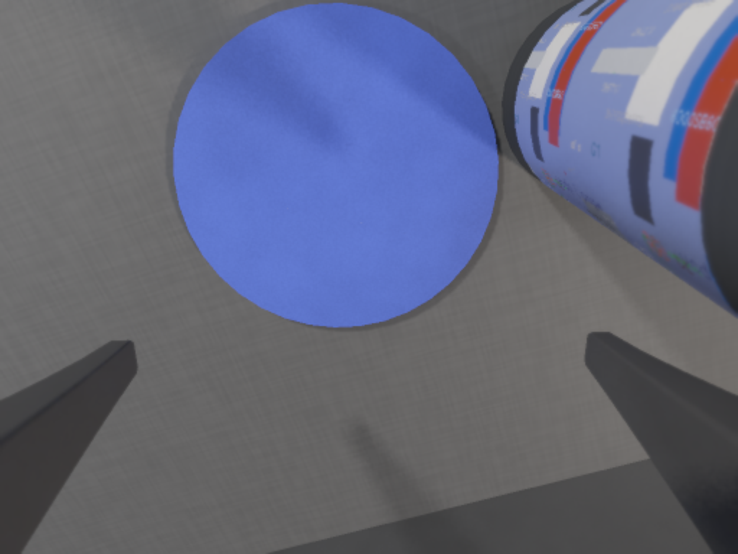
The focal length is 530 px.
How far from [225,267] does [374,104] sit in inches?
2.78

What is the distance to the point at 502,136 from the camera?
0.538 ft

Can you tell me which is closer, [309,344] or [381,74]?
[381,74]

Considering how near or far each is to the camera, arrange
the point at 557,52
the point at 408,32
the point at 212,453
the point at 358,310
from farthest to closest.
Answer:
the point at 212,453 > the point at 358,310 > the point at 408,32 > the point at 557,52

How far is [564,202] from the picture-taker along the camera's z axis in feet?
0.565

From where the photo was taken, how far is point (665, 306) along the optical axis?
0.187 meters

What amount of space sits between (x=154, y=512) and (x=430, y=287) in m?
0.150

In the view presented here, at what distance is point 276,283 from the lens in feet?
0.582

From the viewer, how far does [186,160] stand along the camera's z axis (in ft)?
0.530

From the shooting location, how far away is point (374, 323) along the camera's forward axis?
0.188 metres

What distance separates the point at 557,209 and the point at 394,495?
13.1cm

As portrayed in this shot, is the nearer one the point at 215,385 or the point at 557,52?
the point at 557,52

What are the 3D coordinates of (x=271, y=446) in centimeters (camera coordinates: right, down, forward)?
(-3.8, 6.6, 20.8)

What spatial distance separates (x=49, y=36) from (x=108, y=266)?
70 mm

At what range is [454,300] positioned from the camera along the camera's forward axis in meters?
0.185

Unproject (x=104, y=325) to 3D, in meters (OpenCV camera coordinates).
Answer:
(-0.093, 0.017, 0.187)

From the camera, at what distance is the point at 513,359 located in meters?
0.195
